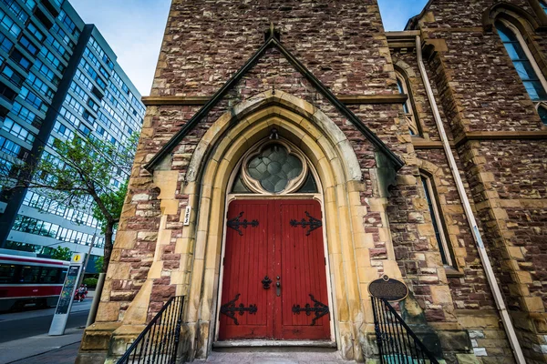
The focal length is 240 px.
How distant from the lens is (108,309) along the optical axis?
4102mm

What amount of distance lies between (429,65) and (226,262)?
9020 millimetres

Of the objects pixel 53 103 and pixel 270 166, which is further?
pixel 53 103

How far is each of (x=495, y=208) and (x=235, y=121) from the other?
21.2ft

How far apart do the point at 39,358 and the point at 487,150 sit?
11872 mm

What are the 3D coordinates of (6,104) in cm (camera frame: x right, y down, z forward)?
(-2670, -781, 2398)

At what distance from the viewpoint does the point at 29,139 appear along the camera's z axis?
2650cm

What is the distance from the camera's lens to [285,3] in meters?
7.22

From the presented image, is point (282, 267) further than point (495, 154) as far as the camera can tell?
No

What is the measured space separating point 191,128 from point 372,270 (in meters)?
4.33

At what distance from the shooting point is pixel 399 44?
27.2 ft

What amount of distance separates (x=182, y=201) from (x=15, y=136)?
3288 cm

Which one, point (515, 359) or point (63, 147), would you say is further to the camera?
point (63, 147)

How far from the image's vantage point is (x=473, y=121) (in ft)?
22.0

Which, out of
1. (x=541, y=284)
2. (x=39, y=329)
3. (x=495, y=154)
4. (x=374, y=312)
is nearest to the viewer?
(x=374, y=312)

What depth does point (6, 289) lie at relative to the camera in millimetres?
12938

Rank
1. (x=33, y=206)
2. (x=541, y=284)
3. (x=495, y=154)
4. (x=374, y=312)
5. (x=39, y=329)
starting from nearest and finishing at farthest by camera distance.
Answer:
(x=374, y=312), (x=541, y=284), (x=495, y=154), (x=39, y=329), (x=33, y=206)

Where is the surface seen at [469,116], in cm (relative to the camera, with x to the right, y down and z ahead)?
(553, -184, 677)

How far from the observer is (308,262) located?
15.2 feet

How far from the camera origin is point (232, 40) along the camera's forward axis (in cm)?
657

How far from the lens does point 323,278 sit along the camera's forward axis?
14.9 ft

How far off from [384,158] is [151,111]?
5.16 m

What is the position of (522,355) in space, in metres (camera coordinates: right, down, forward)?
(5.14, 3.58, 4.94)
